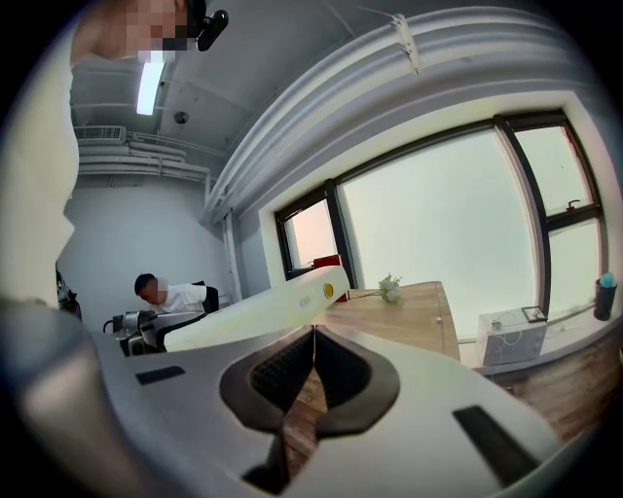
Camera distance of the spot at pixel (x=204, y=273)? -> Roughly 1.92 m from the viewpoint.
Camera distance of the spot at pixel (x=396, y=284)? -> Roughly 0.63 m from the viewpoint.
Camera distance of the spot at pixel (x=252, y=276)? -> Roughly 1.95 m from the viewpoint.
